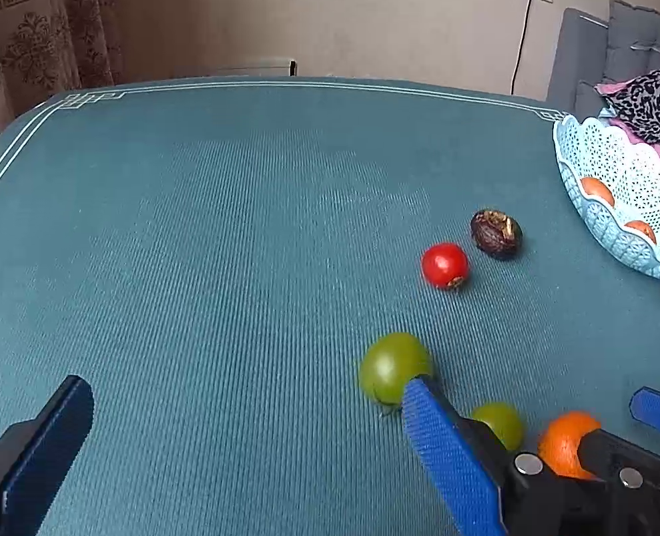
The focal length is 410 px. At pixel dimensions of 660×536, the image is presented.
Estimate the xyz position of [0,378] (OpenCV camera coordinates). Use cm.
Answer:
(-17.2, 6.1, 16.1)

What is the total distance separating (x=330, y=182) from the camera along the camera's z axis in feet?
1.037

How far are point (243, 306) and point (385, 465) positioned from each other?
0.374 feet

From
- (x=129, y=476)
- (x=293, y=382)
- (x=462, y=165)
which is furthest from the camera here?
(x=462, y=165)

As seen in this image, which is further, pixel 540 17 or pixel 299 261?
pixel 540 17

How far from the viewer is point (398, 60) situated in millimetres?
1377

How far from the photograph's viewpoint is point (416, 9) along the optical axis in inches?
49.11

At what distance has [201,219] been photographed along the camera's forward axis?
26.7 centimetres

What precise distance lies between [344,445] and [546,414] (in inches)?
4.71

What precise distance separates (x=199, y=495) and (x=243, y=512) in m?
0.020

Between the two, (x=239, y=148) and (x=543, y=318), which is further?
(x=239, y=148)

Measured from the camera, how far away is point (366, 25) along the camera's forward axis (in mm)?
1267

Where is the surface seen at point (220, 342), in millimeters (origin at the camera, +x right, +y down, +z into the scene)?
(-56, 39, 204)

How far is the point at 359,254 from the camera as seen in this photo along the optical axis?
265 mm

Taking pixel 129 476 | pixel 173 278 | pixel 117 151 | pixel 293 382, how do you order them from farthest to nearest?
pixel 117 151, pixel 173 278, pixel 293 382, pixel 129 476

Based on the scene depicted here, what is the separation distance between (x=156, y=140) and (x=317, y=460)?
0.300 metres

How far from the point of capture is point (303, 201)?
0.966 ft

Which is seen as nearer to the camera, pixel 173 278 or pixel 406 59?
pixel 173 278

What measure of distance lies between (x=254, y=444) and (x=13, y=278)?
0.187m

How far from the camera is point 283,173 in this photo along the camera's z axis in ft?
1.041

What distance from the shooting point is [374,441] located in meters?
0.181

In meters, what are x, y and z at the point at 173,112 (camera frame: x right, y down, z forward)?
(-0.156, -0.163, 0.380)

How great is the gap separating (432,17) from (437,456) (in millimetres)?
1563
